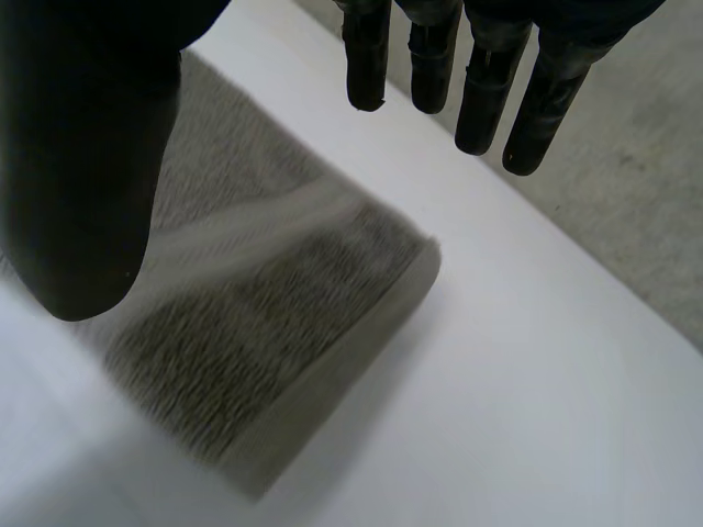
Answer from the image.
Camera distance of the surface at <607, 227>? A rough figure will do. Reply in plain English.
In camera coordinates, the surface at <607, 227> has a depth of 52cm.

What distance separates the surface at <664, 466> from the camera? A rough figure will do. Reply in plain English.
Measured from the camera, the surface at <664, 466> is 31cm away.

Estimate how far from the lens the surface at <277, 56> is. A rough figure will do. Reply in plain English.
Measured from the camera, the surface at <277, 56> is 48cm away.

